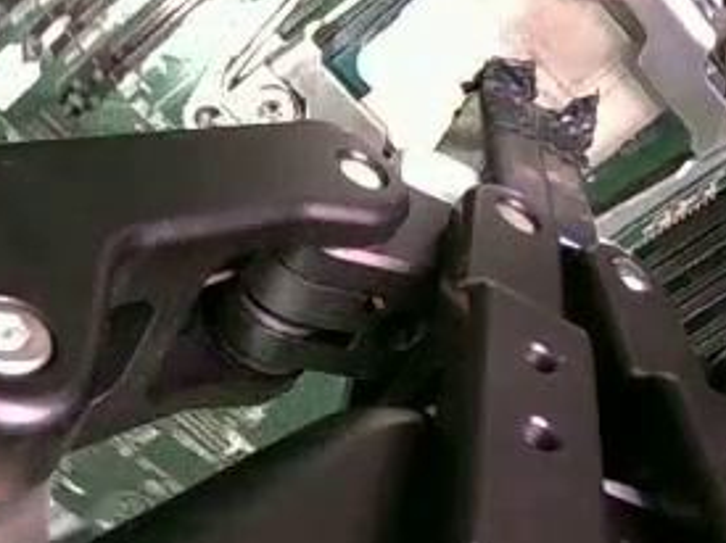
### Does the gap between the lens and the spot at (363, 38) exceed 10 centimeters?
yes

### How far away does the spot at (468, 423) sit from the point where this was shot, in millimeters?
80

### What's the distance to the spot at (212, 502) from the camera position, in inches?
2.9

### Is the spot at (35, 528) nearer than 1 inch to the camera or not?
no

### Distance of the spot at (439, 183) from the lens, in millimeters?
134

